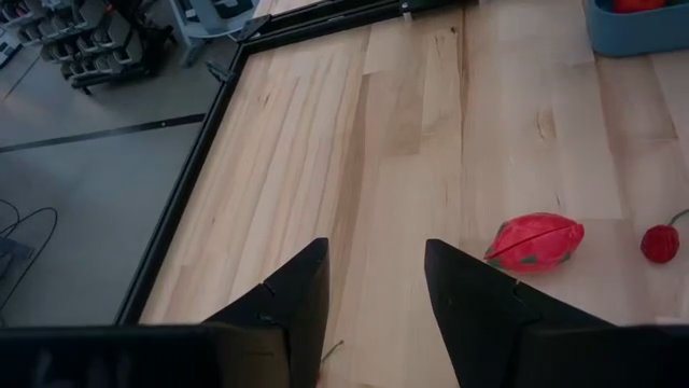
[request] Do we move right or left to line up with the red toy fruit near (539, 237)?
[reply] Right for the red toy fruit near (539, 237).
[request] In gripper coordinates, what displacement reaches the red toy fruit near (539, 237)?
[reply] Shift 13.9 centimeters right, 6.5 centimeters down and 14.6 centimeters forward.
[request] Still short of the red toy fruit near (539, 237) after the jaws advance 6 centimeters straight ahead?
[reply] yes
